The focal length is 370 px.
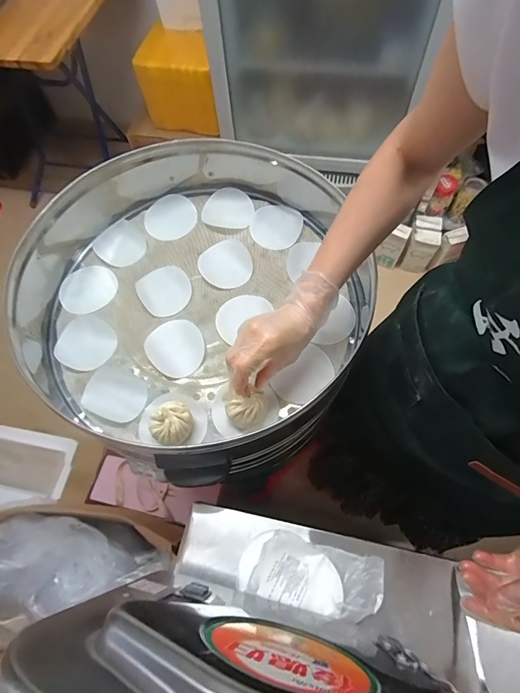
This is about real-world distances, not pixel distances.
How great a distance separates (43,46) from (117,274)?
0.897 metres

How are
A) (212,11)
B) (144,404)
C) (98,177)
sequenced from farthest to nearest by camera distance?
(212,11) > (98,177) > (144,404)

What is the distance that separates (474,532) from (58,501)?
99.4cm

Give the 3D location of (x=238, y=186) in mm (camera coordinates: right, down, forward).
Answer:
(-41, -298, 692)

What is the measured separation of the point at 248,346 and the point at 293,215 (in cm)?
33.9

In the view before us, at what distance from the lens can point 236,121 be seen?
1243 mm

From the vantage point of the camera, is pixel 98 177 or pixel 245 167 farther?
pixel 245 167

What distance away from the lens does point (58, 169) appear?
183.1 cm

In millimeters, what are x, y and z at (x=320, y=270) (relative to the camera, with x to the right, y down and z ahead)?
(73, -91, 443)

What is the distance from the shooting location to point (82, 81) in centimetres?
148.6

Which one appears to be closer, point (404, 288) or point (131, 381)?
point (131, 381)

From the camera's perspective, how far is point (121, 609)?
221mm

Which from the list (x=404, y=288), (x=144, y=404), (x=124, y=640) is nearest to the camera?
(x=124, y=640)

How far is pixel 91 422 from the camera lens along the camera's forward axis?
1.738ft

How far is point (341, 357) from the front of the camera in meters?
0.559

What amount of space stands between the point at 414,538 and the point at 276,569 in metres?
0.616

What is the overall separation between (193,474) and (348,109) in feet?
4.250

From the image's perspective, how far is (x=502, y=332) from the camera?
0.279m

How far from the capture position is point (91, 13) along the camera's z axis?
114.7 cm

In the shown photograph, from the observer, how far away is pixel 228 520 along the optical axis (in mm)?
497

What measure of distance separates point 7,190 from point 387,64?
5.902 ft

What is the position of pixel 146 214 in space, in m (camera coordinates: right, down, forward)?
(-0.211, -0.243, 0.682)

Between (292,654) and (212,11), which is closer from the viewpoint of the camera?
(292,654)
